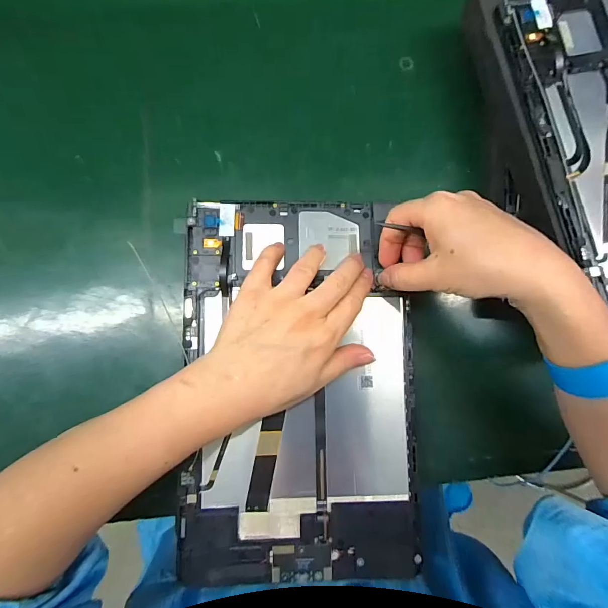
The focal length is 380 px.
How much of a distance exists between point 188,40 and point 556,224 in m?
0.307

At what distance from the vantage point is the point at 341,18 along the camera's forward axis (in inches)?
12.31

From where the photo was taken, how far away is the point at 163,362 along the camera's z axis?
0.875 ft

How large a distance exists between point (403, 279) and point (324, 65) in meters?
0.198

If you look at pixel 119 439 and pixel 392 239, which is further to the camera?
pixel 392 239

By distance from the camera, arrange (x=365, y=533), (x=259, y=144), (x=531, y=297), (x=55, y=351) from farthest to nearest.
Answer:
(x=259, y=144) → (x=55, y=351) → (x=365, y=533) → (x=531, y=297)

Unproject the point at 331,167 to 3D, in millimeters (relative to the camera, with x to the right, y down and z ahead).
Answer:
(21, -107, 297)

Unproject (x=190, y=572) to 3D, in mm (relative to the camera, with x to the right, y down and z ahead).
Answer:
(-68, 161, 228)

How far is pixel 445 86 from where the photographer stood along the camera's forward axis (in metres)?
0.303

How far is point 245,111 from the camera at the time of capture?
0.976 feet

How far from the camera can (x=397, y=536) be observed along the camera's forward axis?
0.236 meters

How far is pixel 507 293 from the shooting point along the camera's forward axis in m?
0.190

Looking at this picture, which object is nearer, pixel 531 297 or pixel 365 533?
pixel 531 297

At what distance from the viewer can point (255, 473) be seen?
0.240 m

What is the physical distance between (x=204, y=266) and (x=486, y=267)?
0.169 metres

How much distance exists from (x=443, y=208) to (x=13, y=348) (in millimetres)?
292

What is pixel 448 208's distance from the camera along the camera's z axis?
0.204 m

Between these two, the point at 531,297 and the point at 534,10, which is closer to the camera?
the point at 531,297

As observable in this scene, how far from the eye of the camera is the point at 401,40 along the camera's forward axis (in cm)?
30.8

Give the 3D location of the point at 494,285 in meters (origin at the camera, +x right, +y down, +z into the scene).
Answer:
(0.096, -0.010, 0.192)

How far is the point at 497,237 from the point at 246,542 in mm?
227

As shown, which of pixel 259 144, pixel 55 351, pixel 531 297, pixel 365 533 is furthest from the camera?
pixel 259 144

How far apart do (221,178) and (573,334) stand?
0.802 feet
